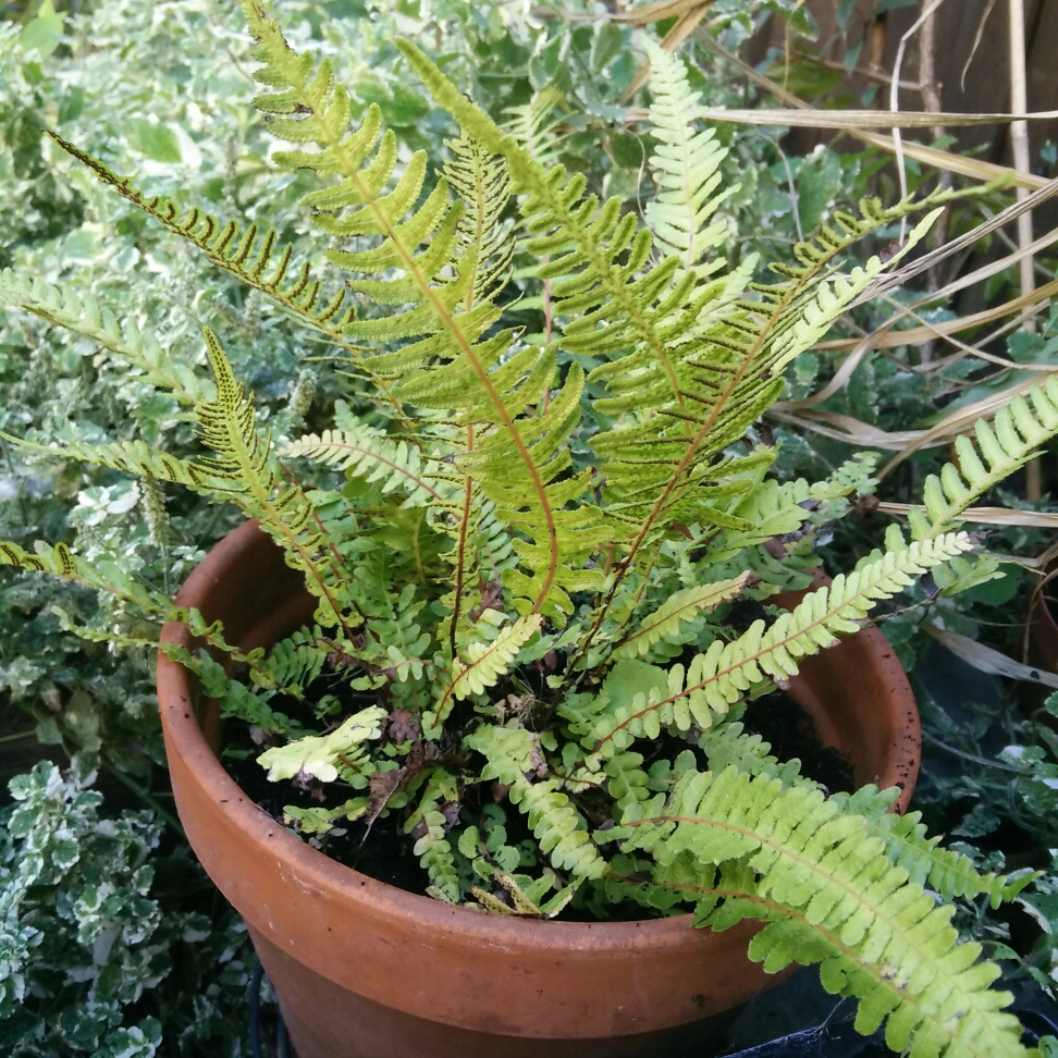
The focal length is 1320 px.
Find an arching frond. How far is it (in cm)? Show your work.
Pixel: (750, 653)
Edge pixels: (583, 745), (969, 539)
Size in pixels = sqrt((969 - 583)^2 + (745 - 539)^2) = 438 px
Real size ≈ 15.1 cm
Distance = focal length * real size / size in pixels = 1320 * 15.1 / 438 = 45.5 cm
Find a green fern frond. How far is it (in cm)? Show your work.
Pixel: (440, 314)
Edge pixels: (248, 0), (579, 579)
Size in pixels = sqrt((579 - 248)^2 + (579 - 0)^2) = 667 px
Real size ≈ 18.8 cm
Distance = focal length * real size / size in pixels = 1320 * 18.8 / 667 = 37.2 cm
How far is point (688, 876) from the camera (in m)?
0.447
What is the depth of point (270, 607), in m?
0.611
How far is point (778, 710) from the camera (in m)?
0.605
